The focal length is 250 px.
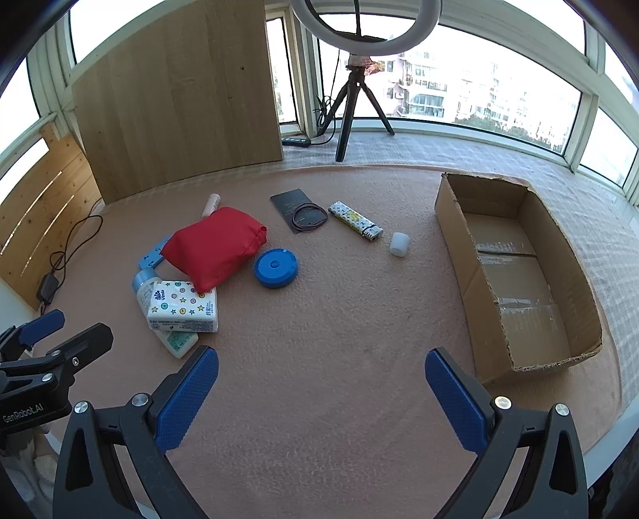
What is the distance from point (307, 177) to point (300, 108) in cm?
21.3

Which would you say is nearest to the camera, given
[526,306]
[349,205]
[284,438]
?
[284,438]

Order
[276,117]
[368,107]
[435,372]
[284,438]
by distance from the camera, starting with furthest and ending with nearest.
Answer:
[368,107]
[276,117]
[284,438]
[435,372]

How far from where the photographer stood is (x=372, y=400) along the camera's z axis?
0.194 m

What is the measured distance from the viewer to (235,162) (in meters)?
0.440

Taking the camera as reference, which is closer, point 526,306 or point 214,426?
point 214,426

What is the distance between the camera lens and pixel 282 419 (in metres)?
0.190

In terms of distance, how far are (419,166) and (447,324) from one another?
0.305 m

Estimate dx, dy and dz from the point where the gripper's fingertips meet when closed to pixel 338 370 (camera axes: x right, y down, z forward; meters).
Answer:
(0.015, 0.047, 0.084)

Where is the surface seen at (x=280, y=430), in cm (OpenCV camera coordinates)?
(-3.4, 13.2, 18.4)

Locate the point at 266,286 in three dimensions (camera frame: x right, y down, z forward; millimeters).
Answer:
(-60, 9, 268)

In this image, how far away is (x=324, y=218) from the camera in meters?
0.327

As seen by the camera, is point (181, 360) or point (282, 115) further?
point (282, 115)

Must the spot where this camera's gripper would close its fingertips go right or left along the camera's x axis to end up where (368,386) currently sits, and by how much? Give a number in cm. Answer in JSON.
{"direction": "right", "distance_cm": 4.1}

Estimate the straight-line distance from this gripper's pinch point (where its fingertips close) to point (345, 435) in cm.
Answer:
10.9

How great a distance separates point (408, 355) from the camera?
0.214m

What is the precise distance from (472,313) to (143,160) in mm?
664

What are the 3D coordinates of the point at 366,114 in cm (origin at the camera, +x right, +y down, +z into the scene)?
(11.2, -40.0, 50.1)

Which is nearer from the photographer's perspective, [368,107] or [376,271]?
[376,271]

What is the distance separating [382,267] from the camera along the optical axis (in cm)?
27.5

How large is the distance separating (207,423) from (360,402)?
14.5 cm

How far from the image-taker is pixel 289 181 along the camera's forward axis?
390 millimetres

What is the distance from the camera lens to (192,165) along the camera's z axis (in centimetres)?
43.7

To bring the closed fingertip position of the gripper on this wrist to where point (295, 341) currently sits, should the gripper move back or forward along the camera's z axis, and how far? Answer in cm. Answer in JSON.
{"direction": "forward", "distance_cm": 10.4}

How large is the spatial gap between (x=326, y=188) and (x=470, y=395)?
355mm

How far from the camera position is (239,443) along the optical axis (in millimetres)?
177

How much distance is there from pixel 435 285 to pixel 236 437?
0.835 feet
